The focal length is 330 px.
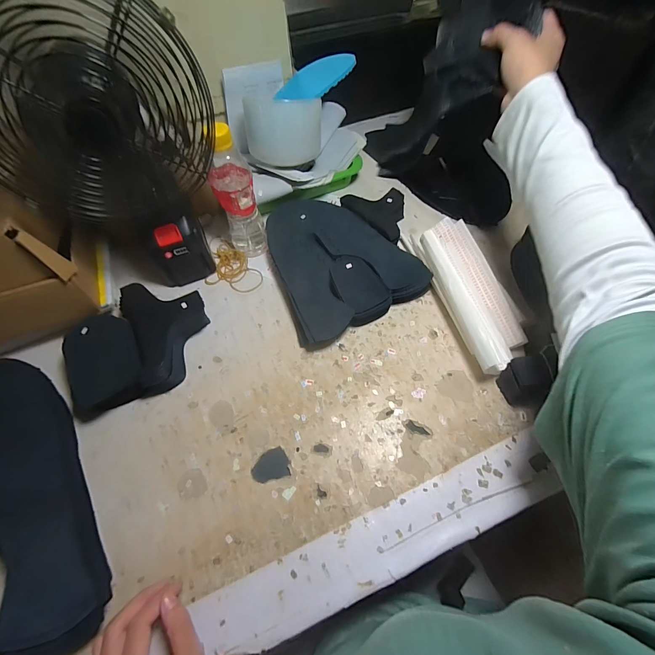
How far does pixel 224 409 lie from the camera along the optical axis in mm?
402

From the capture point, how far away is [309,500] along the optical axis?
0.348 m

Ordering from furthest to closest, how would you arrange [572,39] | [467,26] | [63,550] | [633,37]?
1. [572,39]
2. [633,37]
3. [467,26]
4. [63,550]

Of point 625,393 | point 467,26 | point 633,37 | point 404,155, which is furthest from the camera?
point 633,37

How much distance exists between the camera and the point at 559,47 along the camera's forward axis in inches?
13.38

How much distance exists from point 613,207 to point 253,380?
0.403m

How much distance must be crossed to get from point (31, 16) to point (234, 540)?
476 millimetres

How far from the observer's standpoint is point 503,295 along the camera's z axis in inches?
17.13

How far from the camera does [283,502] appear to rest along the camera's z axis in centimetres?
34.8

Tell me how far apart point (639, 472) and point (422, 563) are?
0.745 ft

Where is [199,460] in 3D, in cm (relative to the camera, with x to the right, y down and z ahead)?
(-14.8, 15.4, 37.5)

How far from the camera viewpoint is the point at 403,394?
15.82 inches

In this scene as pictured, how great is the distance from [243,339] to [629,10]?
182.5cm

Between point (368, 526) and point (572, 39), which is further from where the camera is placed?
point (572, 39)

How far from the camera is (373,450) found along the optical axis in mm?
372

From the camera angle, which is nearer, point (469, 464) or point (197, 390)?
point (469, 464)

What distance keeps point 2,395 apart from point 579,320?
586 mm

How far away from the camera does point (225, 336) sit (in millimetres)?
456

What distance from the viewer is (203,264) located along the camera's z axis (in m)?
0.476

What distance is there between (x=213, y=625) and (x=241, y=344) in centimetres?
29.1

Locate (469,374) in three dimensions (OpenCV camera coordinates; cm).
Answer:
(17.9, 5.9, 41.0)

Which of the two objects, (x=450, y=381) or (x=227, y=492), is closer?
(x=227, y=492)

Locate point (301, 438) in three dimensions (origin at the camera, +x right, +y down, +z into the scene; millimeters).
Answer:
(-30, 131, 382)
